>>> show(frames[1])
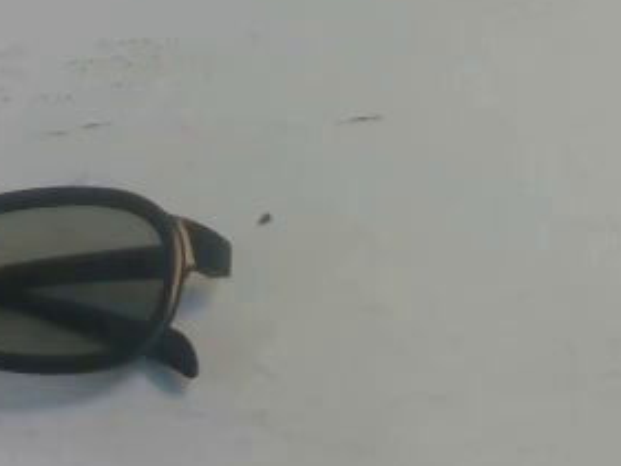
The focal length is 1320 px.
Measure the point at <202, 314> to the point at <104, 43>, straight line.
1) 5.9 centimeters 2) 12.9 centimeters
2
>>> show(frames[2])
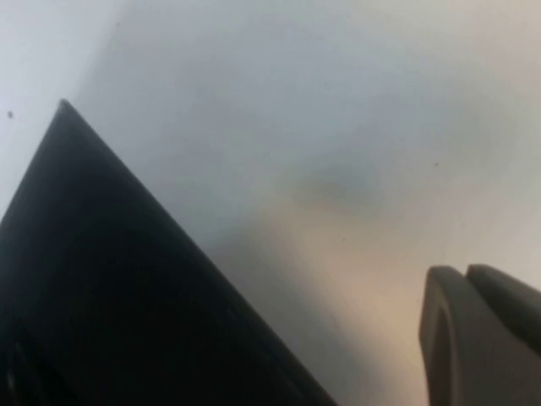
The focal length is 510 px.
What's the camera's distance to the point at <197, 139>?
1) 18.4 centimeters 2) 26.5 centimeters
1
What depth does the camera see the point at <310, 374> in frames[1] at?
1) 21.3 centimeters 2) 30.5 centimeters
2
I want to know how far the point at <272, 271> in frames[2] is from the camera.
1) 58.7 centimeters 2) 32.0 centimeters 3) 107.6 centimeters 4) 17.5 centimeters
4
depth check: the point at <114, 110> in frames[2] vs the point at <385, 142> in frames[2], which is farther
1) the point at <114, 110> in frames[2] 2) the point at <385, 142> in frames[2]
1
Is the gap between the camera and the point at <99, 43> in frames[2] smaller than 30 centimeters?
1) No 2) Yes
2
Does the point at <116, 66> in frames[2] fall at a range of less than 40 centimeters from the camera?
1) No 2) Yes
2
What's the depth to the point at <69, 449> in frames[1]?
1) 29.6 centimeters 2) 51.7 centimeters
1
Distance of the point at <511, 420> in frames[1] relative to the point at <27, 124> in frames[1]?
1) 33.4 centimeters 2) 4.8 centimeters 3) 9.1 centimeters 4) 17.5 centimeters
4
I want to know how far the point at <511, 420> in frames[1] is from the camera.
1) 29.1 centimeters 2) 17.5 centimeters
1
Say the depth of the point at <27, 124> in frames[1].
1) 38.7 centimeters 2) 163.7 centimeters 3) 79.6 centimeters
1
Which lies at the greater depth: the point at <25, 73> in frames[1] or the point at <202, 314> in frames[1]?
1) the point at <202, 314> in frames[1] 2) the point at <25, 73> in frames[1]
2
